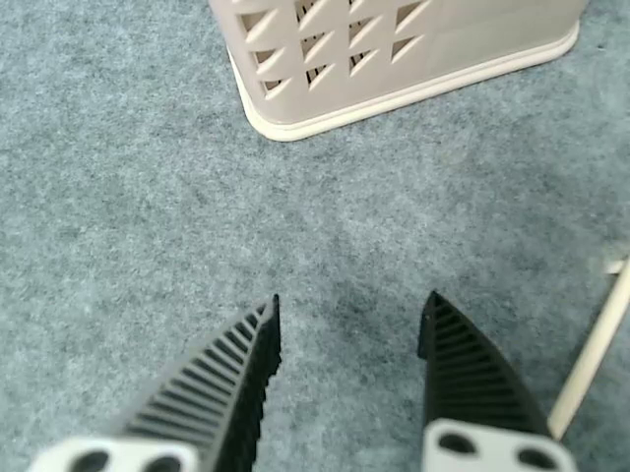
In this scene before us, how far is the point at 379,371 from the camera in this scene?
0.15 metres

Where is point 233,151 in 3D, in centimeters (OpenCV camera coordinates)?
(-2.8, -3.1, 17.4)

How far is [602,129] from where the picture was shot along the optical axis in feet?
0.54

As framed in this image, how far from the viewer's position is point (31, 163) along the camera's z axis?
0.18 metres

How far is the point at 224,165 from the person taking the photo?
173mm

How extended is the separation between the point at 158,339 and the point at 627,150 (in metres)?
0.18

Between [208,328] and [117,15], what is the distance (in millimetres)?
142

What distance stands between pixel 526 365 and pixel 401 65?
0.362ft

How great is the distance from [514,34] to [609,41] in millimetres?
47

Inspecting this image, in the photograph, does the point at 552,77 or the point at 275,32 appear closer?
the point at 275,32

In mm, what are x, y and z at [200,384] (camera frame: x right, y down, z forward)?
(-21, 30, 88)

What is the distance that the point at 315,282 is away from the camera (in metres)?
0.16

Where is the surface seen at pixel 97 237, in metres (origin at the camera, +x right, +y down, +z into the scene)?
(-0.077, 0.002, 0.166)

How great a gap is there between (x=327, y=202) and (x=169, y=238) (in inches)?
2.35

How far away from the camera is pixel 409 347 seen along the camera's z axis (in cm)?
15.0

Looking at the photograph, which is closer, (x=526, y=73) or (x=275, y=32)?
(x=275, y=32)

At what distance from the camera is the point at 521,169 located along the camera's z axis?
16.4cm

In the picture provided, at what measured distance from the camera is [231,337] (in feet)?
0.34

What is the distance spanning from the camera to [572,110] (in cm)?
16.9

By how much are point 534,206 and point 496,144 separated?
0.088ft
